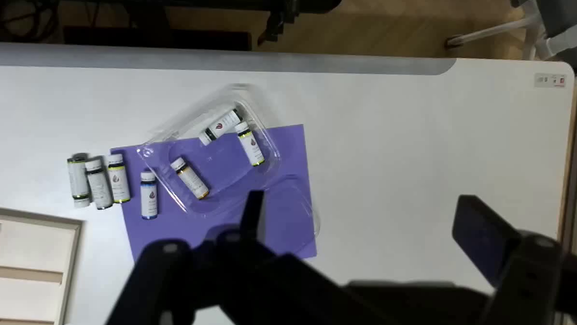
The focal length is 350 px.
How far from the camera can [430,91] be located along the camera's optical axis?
71.1cm

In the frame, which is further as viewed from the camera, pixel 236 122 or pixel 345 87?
pixel 345 87

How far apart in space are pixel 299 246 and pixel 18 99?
52.0cm

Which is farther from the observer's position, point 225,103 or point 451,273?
point 451,273

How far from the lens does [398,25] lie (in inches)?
56.31

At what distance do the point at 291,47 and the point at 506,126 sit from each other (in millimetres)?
823

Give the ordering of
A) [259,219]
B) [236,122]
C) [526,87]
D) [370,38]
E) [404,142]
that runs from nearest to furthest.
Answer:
[259,219] < [236,122] < [404,142] < [526,87] < [370,38]

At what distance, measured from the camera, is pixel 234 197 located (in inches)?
25.27

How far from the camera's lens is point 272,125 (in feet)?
2.106

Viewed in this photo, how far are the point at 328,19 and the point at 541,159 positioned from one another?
2.922 ft

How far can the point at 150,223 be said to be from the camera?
0.613 metres

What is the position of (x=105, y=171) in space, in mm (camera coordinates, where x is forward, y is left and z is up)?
(583, 298, -15)

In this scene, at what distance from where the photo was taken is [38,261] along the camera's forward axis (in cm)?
57.7

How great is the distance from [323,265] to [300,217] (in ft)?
0.374

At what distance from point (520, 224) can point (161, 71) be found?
831 millimetres

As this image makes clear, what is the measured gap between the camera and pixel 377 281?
73.5cm

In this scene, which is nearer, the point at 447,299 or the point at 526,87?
the point at 447,299

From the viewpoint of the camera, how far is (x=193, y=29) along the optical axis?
1256 millimetres

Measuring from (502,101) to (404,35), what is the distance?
785 mm

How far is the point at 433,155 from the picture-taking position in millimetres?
731

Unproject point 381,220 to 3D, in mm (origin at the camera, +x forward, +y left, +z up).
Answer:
(720, -190, -118)

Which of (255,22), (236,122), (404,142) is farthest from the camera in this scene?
(255,22)

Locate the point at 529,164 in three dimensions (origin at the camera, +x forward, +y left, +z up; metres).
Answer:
(0.795, -0.547, -0.004)
